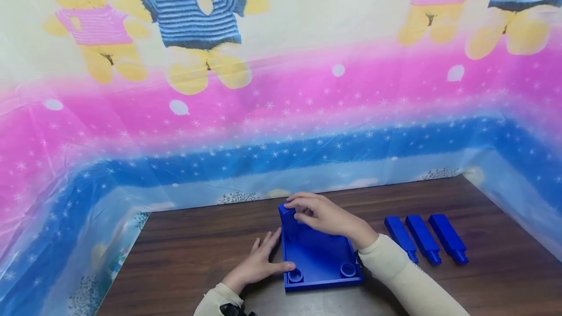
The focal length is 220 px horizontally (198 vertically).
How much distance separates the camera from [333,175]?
0.659 metres

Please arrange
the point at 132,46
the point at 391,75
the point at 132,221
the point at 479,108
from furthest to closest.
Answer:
the point at 132,221 → the point at 479,108 → the point at 391,75 → the point at 132,46

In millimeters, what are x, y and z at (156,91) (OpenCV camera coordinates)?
(-268, -158, 459)

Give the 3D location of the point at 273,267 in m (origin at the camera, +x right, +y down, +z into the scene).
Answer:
(-0.023, 0.256, 0.469)

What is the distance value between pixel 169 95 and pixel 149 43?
0.355 ft

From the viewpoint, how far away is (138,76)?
0.436 meters

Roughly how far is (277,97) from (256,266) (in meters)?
0.409

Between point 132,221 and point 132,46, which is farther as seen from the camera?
point 132,221

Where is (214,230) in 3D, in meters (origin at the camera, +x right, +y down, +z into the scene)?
(-0.195, 0.219, 0.612)

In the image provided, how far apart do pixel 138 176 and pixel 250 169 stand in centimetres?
30.3

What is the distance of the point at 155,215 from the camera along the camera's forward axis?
0.685 meters

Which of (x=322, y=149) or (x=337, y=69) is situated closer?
(x=337, y=69)

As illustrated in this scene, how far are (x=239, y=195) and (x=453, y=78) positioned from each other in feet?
2.114

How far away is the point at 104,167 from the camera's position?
22.37 inches

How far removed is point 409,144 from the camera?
61.0 cm

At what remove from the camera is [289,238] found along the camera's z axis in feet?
1.822

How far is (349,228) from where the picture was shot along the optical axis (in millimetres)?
412

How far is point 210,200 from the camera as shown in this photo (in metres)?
0.675

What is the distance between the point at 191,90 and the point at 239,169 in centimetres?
25.3

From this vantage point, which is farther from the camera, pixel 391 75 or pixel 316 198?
pixel 391 75

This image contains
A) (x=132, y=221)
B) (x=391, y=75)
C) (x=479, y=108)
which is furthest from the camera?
(x=132, y=221)

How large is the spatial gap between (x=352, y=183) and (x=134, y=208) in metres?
0.679

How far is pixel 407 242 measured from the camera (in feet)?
1.685
